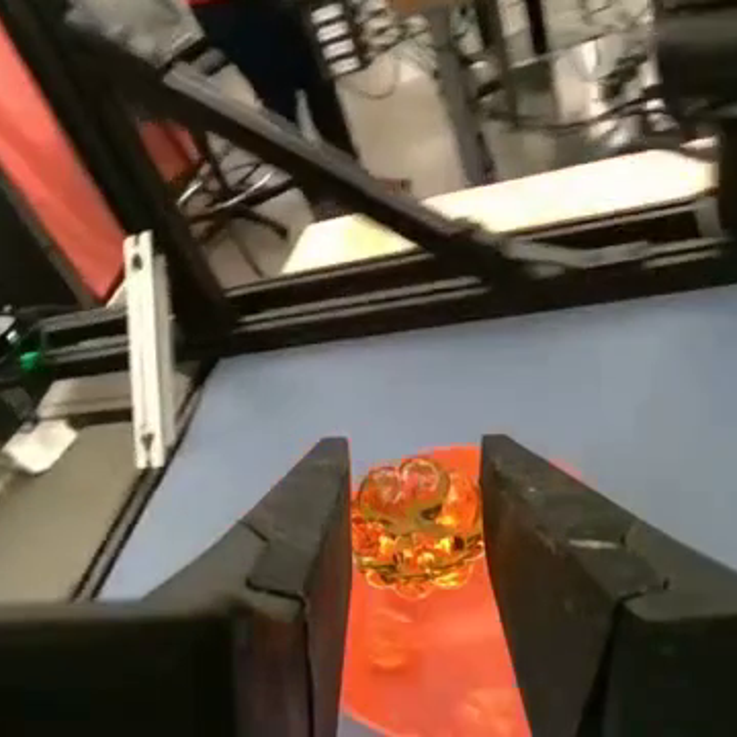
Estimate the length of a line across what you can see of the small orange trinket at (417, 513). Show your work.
Actual span ≈ 2.3 cm
Edges: (417, 457), (417, 596)
Span in the image = 596 - 457 = 139 px
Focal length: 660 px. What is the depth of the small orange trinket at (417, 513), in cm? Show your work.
Distance = focal length · actual span / span in the image = 660 · 2.3 / 139 = 10.9 cm
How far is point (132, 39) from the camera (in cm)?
39.9
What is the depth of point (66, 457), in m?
1.94
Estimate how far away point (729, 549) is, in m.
0.25
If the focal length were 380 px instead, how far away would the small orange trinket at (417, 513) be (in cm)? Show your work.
Distance = focal length · actual span / span in the image = 380 · 2.3 / 139 = 6.3 cm
